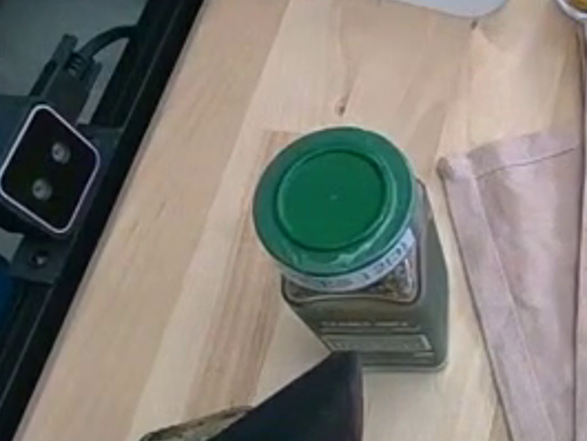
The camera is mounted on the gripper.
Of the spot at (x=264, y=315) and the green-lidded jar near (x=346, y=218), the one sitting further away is the spot at (x=264, y=315).
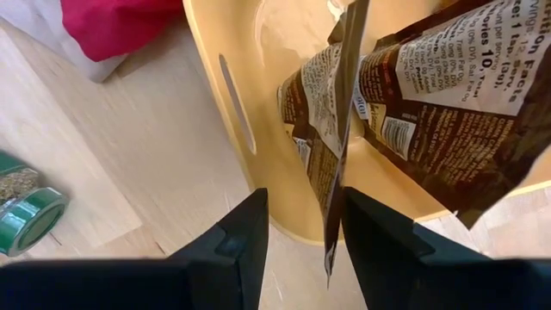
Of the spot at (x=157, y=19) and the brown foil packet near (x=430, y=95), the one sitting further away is the spot at (x=157, y=19).
